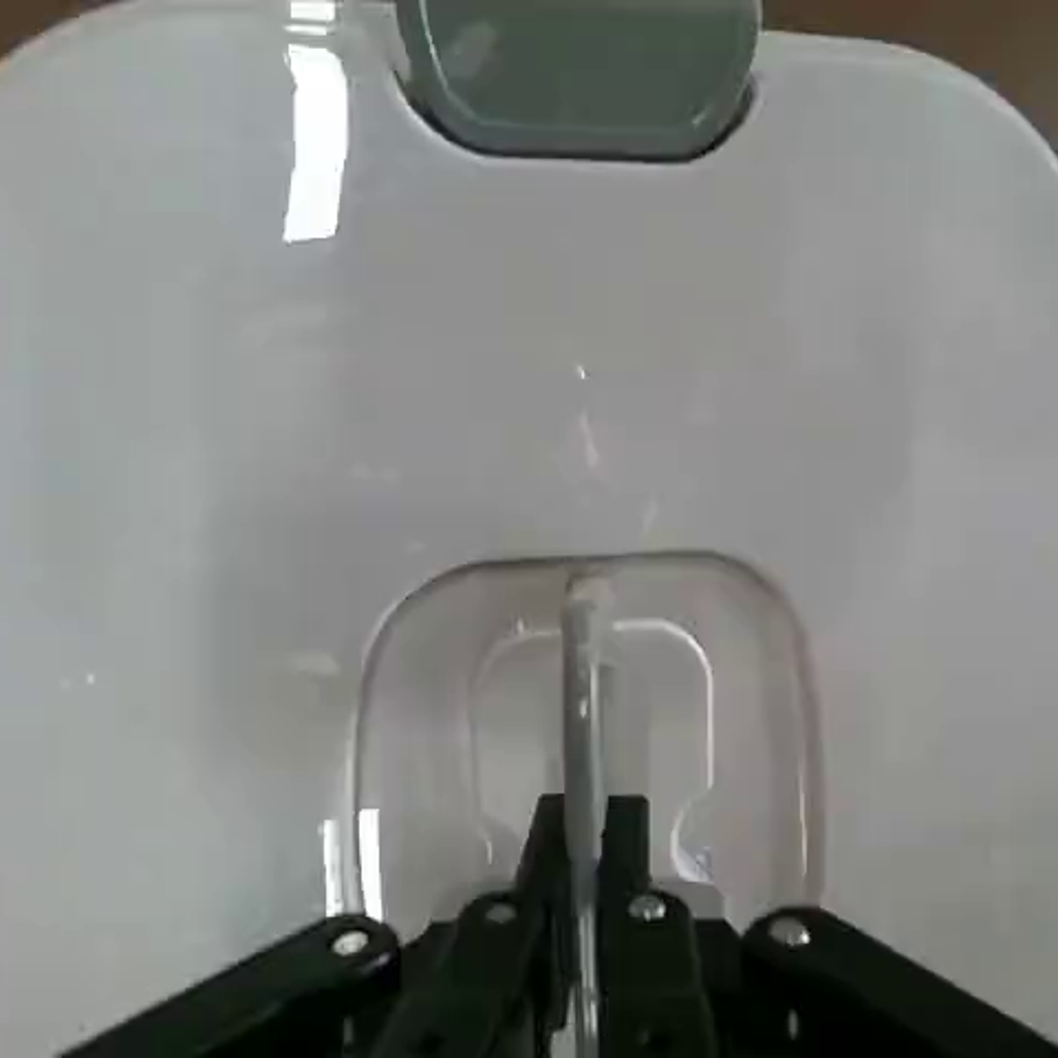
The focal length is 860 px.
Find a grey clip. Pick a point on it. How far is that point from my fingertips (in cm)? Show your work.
Where the fingertips would meet: pixel (599, 831), depth ≈ 15.6 cm
Grey clip: pixel (578, 67), depth ≈ 14.9 cm
Forward = object depth − fingertip depth = 14.9 − 15.6 = -0.7 cm
Right of the fingertips ≈ -0.3 cm
Down from the fingertips ≈ -13.6 cm
Straight-line distance = √(forward² + right² + down²) = √((-0.7)² + (-0.3)² + (-13.6)²) = 13.6 cm
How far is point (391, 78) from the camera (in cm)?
14.5
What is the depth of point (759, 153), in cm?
15.8
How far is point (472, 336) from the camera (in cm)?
15.3
